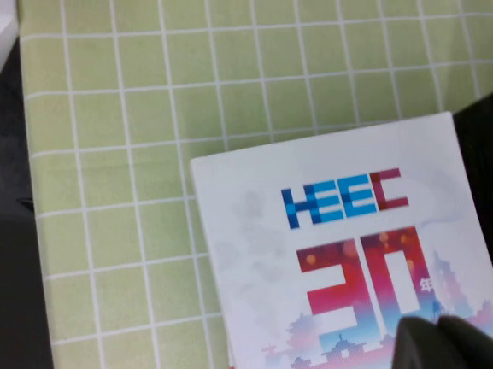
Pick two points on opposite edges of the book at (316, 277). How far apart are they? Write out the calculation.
Physical size: about 21.8 cm
Opposite edges: (221, 299), (483, 240)
Size in the image = sqrt((483 - 221)^2 + (299 - 240)^2) = 269 px
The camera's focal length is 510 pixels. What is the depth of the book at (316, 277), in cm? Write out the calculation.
Depth = focal length * physical size / size in the image = 510 * 21.8 / 269 = 41.3 cm
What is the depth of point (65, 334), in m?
0.394
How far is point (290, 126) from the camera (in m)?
0.456
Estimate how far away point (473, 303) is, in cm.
40.5
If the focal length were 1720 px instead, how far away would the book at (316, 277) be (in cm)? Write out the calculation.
Depth = focal length * physical size / size in the image = 1720 * 21.8 / 269 = 139.4 cm
